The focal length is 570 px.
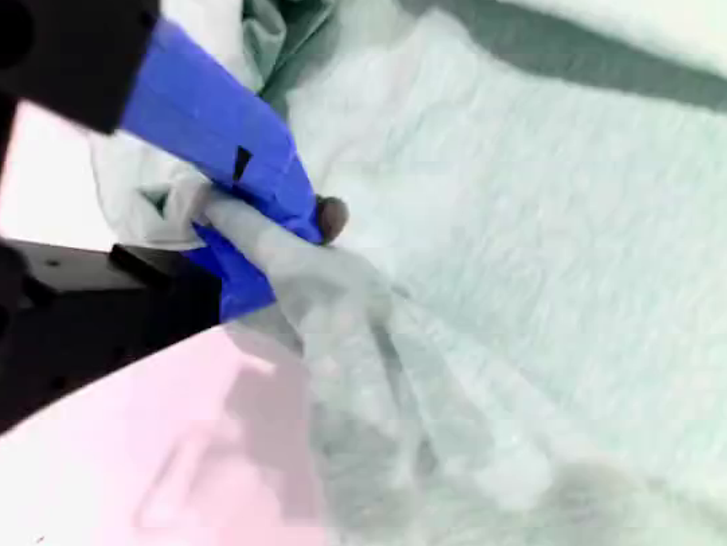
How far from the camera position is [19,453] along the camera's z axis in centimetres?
20.2

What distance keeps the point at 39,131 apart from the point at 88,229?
0.190 ft

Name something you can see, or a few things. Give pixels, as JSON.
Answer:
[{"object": "tshirt", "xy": [555, 237]}]

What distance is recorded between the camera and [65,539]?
0.600ft

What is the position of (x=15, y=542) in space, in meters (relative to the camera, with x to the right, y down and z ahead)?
(-0.114, 0.098, 0.196)

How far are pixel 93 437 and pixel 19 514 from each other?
0.147 ft

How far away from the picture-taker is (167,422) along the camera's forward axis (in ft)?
0.55

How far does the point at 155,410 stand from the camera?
17.1cm

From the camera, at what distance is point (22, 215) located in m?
0.23

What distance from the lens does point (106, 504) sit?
0.17 m

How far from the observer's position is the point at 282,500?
0.465ft

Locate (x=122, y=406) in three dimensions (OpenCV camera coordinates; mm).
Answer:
(-73, 45, 179)

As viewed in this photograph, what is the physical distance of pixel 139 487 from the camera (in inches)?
6.66

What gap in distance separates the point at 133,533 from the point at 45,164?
0.487ft
